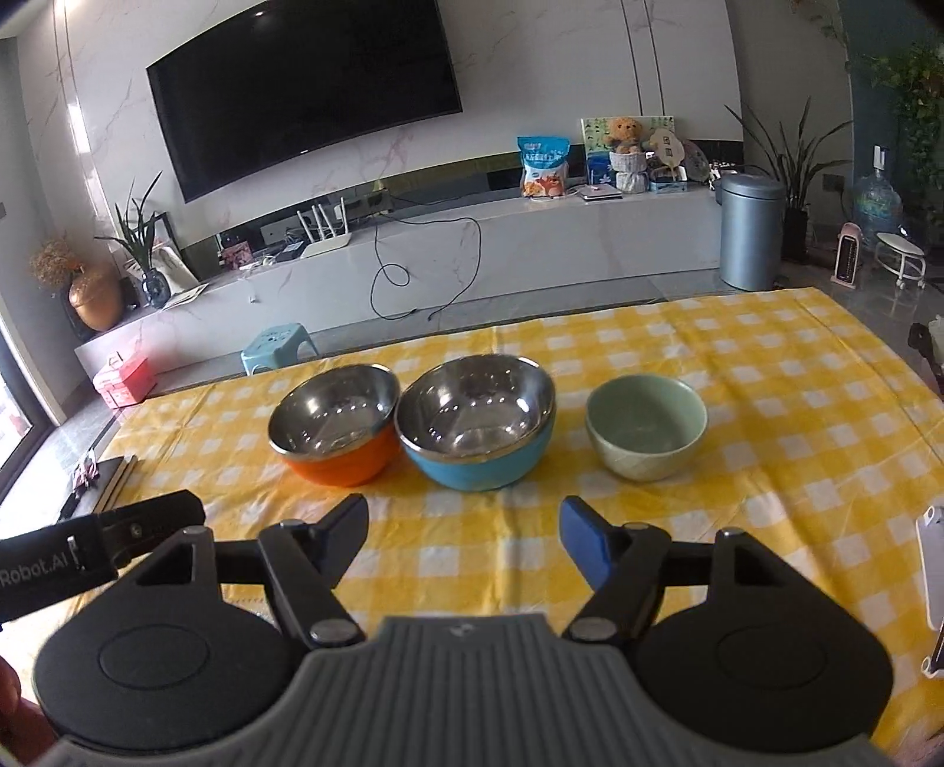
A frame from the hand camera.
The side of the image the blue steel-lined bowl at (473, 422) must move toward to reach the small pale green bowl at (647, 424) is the right.
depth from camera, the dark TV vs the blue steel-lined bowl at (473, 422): farther
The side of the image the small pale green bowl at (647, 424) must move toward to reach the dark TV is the left.
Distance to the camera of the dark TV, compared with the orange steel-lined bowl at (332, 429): farther.
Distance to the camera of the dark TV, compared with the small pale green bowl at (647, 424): farther.
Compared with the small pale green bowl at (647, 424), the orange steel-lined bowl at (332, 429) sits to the left in the photo.
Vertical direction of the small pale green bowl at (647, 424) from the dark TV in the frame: down
